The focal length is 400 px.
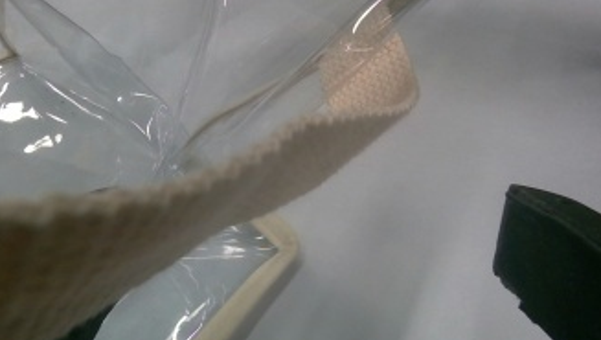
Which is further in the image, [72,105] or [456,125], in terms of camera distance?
[456,125]

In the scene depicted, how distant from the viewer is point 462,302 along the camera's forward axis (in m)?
0.176

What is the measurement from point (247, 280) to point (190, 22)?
0.243 meters

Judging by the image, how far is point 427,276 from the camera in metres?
0.183

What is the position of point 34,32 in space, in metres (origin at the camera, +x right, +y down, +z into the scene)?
(-0.195, -0.101, 0.277)

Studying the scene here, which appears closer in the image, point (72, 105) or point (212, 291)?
point (212, 291)

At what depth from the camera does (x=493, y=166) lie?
24.4cm

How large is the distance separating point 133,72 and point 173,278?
0.536 feet

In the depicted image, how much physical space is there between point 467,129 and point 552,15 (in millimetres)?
245

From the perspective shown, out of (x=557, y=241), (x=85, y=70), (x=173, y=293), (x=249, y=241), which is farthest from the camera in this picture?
(x=85, y=70)

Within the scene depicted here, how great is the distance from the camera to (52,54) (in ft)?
0.865

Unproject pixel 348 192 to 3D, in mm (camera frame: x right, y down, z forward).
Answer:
(25, 12, 213)

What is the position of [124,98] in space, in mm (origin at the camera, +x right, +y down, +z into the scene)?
(-111, -45, 244)

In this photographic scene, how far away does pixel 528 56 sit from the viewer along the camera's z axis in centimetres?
35.2

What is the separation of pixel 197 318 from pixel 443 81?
0.245m

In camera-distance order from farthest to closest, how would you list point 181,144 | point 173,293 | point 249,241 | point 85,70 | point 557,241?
1. point 85,70
2. point 181,144
3. point 249,241
4. point 173,293
5. point 557,241

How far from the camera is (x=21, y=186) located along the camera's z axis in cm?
18.4

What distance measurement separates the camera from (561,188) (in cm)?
23.8

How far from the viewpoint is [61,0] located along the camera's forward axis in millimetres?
325

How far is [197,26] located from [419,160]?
0.673 ft

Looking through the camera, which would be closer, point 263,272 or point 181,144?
point 263,272

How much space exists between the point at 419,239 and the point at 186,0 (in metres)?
0.288

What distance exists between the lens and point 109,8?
0.325 meters
